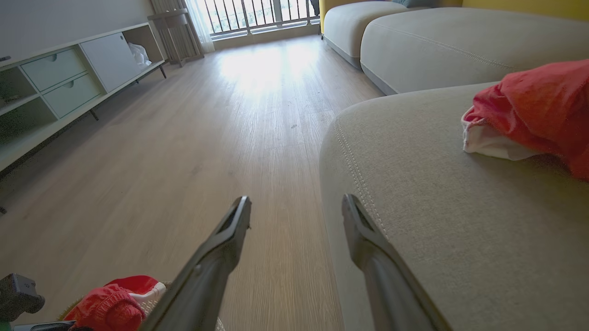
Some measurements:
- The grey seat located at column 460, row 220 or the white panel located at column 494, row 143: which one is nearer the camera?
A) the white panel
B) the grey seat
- B
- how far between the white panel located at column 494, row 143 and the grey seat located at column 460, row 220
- 0.3 ft
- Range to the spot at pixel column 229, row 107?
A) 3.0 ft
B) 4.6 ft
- B
